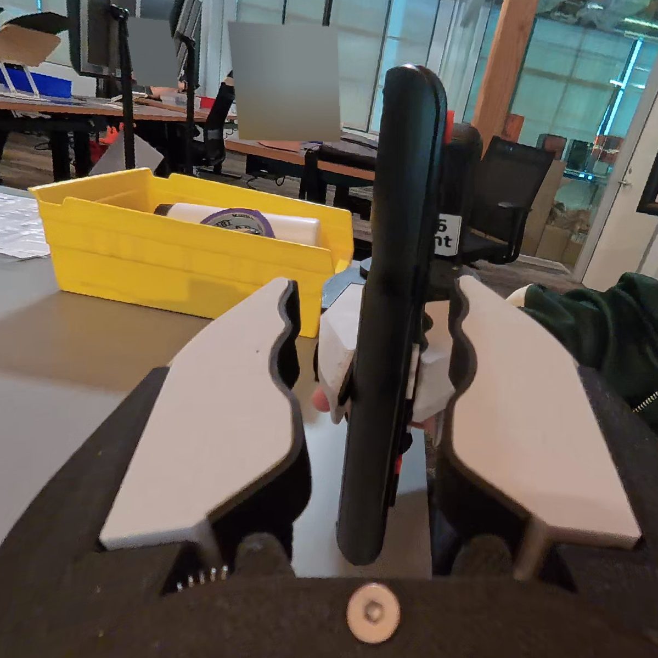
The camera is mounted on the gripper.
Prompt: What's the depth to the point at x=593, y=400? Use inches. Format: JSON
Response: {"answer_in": 3.1}

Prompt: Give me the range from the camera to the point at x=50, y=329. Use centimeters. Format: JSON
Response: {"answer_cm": 42.2}

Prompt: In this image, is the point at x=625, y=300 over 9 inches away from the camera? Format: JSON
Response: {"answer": true}

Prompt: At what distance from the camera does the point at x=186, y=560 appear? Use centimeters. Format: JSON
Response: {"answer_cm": 6.5}

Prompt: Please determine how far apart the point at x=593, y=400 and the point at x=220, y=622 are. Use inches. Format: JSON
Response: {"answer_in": 2.7}

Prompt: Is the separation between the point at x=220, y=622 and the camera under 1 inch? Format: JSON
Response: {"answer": false}

